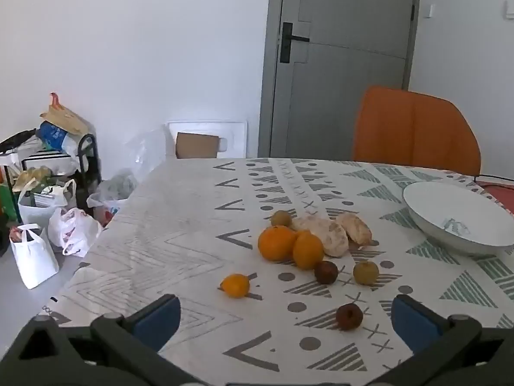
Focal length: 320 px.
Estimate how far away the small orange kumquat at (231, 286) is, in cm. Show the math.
Physical span ≈ 2.9 cm
Edges: (219, 286), (249, 286)
Apparent span = 249 − 219 = 30 px
Distance from the camera = focal length × physical span ÷ apparent span = 320 × 2.9 ÷ 30 = 30.9 cm
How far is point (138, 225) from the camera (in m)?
0.398
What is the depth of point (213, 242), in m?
0.381
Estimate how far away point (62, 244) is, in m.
1.292
